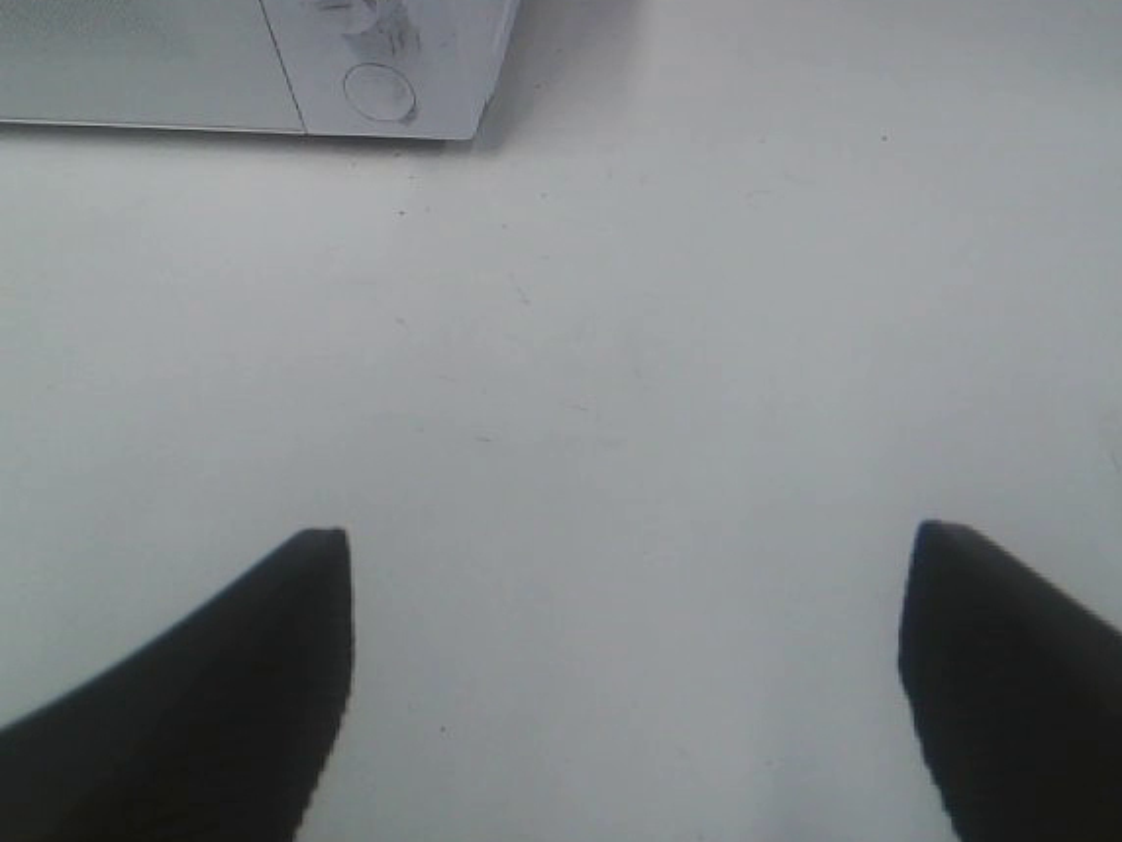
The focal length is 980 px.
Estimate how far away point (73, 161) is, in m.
0.547
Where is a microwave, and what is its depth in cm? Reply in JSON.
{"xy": [271, 20], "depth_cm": 47.9}
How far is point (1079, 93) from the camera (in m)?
0.578
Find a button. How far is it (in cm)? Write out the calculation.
Location: (377, 89)
Endpoints: (346, 92), (412, 92)
Span in the image = 412 - 346 = 66 px
Real span ≈ 3.5 cm
Depth = focal length * real span / span in the image = 980 * 3.5 / 66 = 52.0 cm
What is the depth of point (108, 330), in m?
0.468
